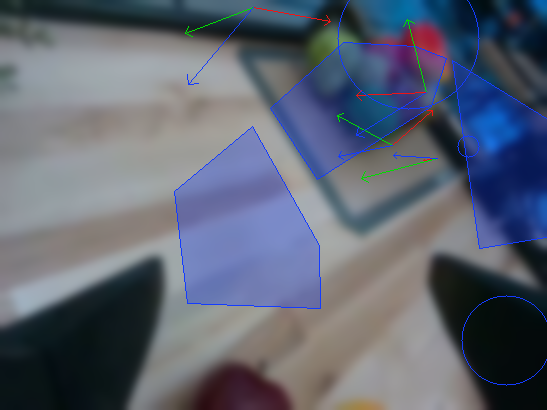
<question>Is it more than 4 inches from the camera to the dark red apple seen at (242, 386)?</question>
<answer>Yes</answer>
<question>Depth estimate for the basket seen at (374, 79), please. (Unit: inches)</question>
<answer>About 18.7 inches</answer>
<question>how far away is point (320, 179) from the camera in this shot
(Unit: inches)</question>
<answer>About 18.0 inches</answer>
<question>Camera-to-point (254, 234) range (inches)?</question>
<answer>About 13.8 inches</answer>
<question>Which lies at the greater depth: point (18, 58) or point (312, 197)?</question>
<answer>Point (312, 197)</answer>
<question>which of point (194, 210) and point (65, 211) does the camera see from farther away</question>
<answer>Point (194, 210)</answer>
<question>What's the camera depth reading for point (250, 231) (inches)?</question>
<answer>About 13.7 inches</answer>
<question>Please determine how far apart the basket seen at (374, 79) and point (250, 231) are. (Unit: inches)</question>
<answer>About 10.6 inches</answer>
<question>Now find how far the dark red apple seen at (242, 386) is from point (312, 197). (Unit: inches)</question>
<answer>About 9.9 inches</answer>
